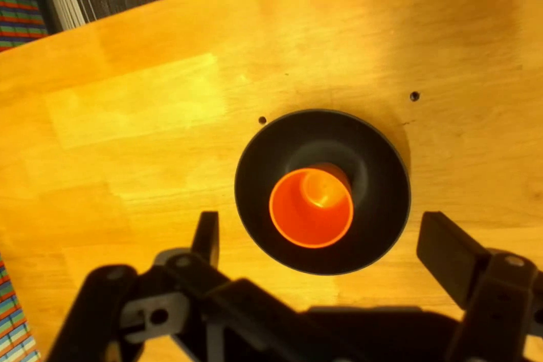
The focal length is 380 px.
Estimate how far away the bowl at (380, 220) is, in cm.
38.0
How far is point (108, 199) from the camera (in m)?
0.556
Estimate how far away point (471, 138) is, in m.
0.370
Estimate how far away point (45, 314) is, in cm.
69.3
